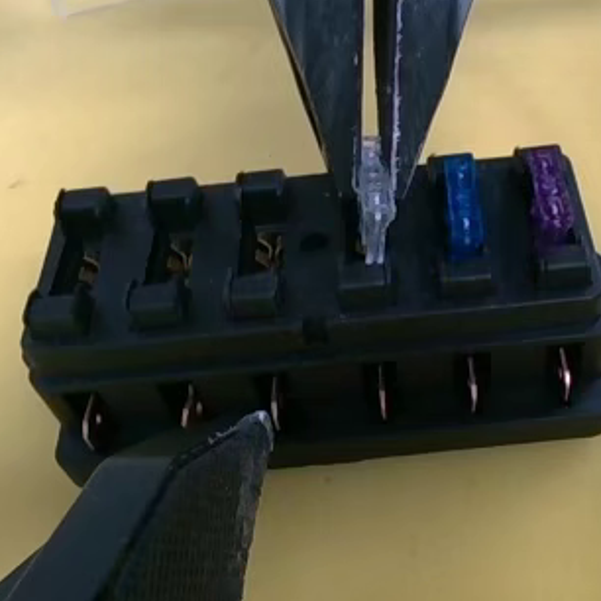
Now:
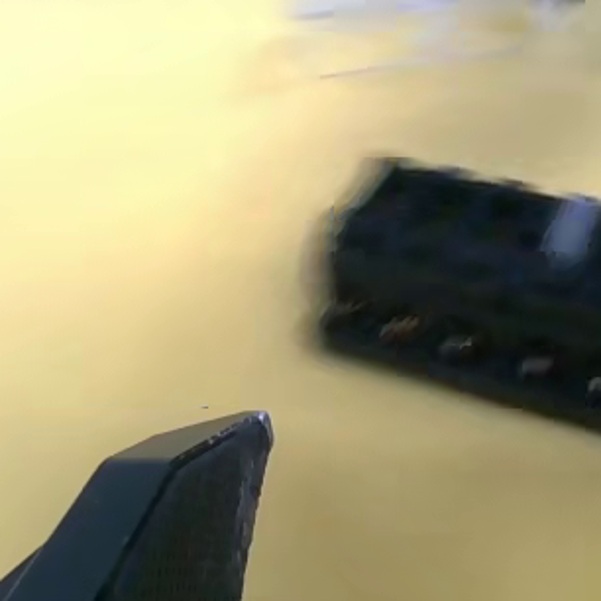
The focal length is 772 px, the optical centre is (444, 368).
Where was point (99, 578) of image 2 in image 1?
on the gripper
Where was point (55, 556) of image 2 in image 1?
on the gripper
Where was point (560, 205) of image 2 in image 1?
moved
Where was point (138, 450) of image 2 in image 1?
on the gripper
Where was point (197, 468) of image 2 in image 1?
on the gripper
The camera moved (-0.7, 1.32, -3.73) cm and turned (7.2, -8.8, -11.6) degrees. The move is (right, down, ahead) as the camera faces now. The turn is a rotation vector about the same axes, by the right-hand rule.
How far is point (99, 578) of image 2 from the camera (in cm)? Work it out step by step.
In image 1: it moves with the camera, so can't triangulate
Depth by eye ≈ 6.1 cm
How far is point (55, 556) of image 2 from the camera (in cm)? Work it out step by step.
In image 1: it moves with the camera, so can't triangulate
Depth by eye ≈ 6.4 cm
